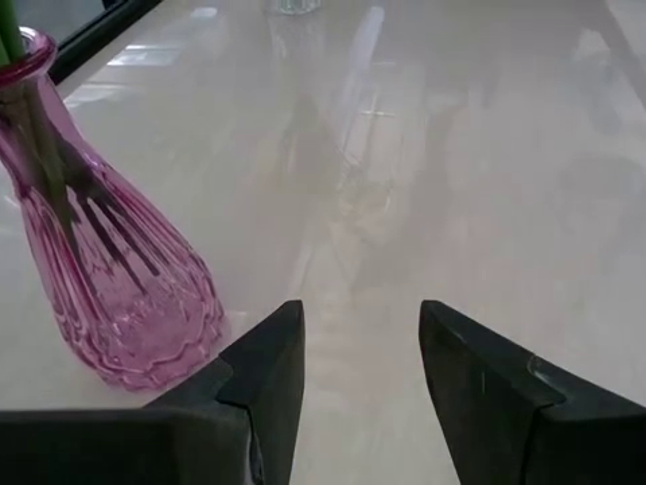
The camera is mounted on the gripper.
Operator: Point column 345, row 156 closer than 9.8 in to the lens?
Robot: no
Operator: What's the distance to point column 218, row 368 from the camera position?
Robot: 2.8 in
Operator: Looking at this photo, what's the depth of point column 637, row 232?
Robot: 10.0 in
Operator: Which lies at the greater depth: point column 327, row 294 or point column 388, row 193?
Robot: point column 388, row 193
